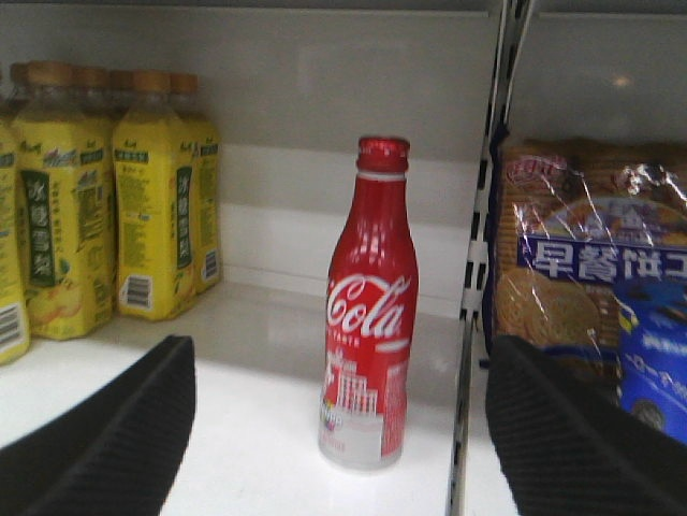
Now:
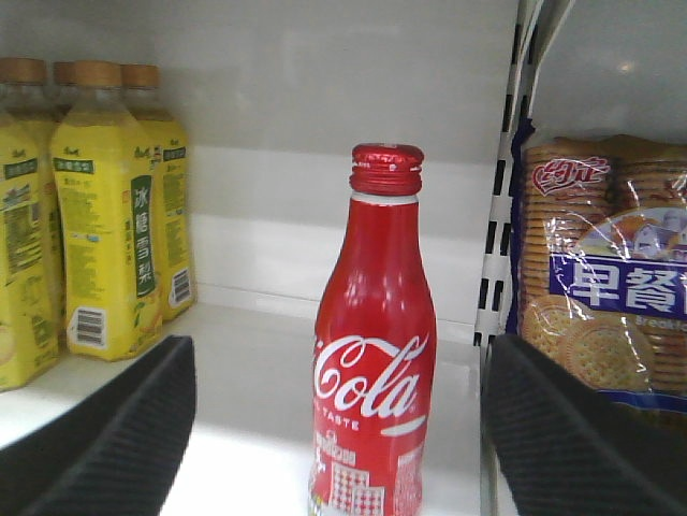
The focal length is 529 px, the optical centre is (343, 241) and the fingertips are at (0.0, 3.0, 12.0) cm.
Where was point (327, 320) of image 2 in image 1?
[338, 265]
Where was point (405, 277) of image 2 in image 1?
[394, 234]
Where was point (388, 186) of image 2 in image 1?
[383, 167]
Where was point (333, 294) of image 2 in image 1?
[342, 246]
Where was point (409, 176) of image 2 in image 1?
[399, 160]
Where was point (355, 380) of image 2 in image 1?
[357, 308]
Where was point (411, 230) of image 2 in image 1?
[400, 200]
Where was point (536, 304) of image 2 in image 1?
[507, 277]
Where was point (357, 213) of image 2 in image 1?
[361, 187]
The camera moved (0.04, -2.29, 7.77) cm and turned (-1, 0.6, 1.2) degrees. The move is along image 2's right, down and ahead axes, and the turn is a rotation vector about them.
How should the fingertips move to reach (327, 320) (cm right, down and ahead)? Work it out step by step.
Same point in image 1: (338, 265)
Lens distortion: small
Without the rotation = (338, 265) rotated by (1, -0.6, -1.2) degrees = (333, 256)
Parallax in y = 256 − 320 = -64 px
Pixels from centre = 256 − 241 = 15 px
Depth = (focal length × move down − pixels from centre × move ahead) / parallax = (529 × (-2.29) − 15 × 7.77) / (-64) = (-1211.41 − 116.55) / (-64) = -1327.96 / (-64) = 20.7 cm
Right of the camera = (x − centre x) × depth / focal length = (327 − 343) × 20.7 / 529 = -0.6 cm
Down from the camera = (y − centre y) × depth / focal length = (320 − 241) × 20.7 / 529 = 3.1 cm
From the fingertips = (right, down, depth) − fingertips = (-0.6, 3.1, 20.7) − (0.0, 3.0, 12.0) = (-0.6, 0.1, 8.7) cm
Between the fingers? no
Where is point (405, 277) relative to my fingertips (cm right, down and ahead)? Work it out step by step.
Same point in image 1: (394, 234)
Lens distortion: small
Without the rotation = (394, 234) rotated by (1, -0.6, -1.2) degrees = (388, 224)
Parallax in y = 224 − 277 = -53 px
Pixels from centre = 224 − 241 = -17 px
Depth = (focal length × move down − pixels from centre × move ahead) / parallax = (529 × (-2.29) − (-17) × 7.77) / (-53) = (-1211.41 − (-132.09)) / (-53) = -1079.32 / (-53) = 20.4 cm
Right of the camera = (x − centre x) × depth / focal length = (405 − 343) × 20.4 / 529 = 2.4 cm
Down from the camera = (y − centre y) × depth / focal length = (277 − 241) × 20.4 / 529 = 1.4 cm
From the fingertips = (right, down, depth) − fingertips = (2.4, 1.4, 20.4) − (0.0, 3.0, 12.0) = (2.4, -1.6, 8.4) cm
Between the fingers? no
